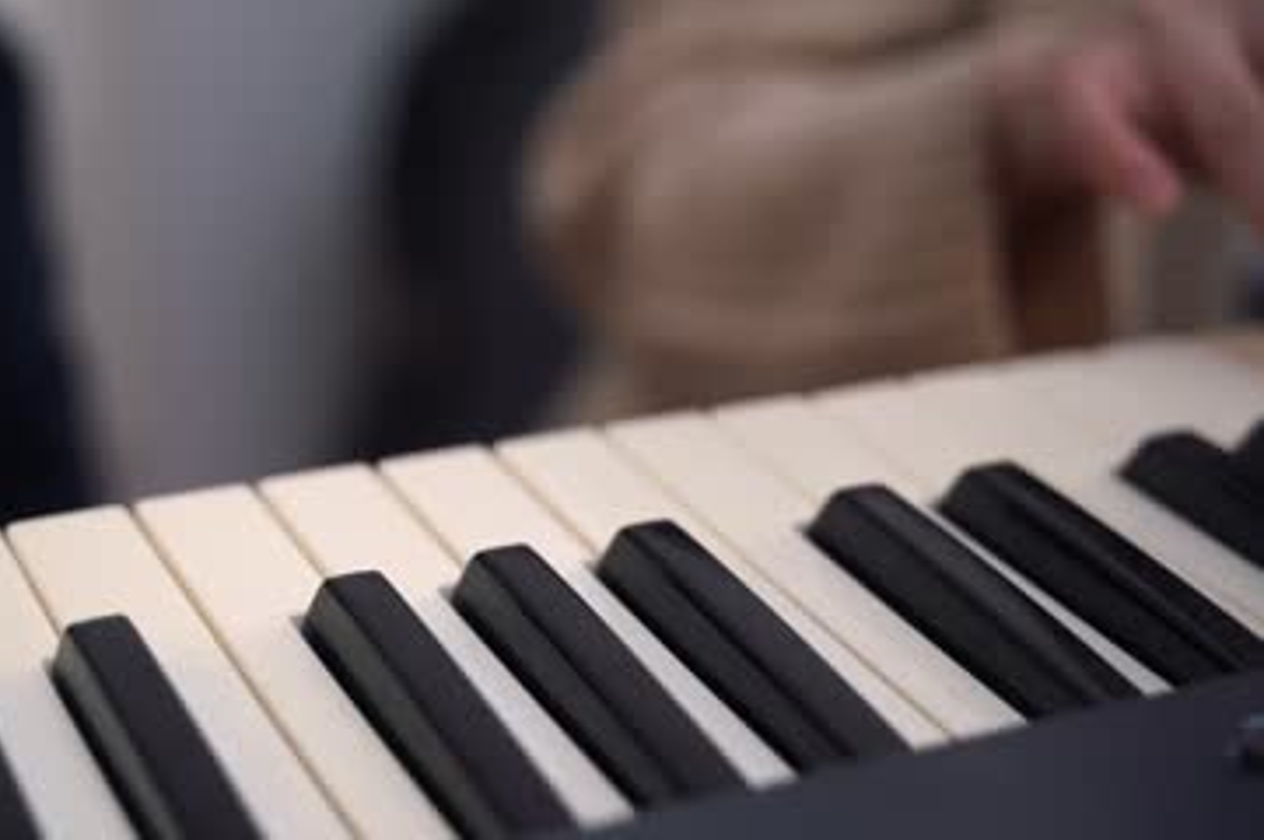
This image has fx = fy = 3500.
Judging by eye, the white key at (x=786, y=565) is 709 mm from the camera.
The black key at (x=964, y=603) sits 690 mm from the camera.
The range from the camera to pixel (x=849, y=183) is 1061 mm.
The straight-line distance between the white key at (x=786, y=565) and the black key at (x=964, y=603) is 39 mm.
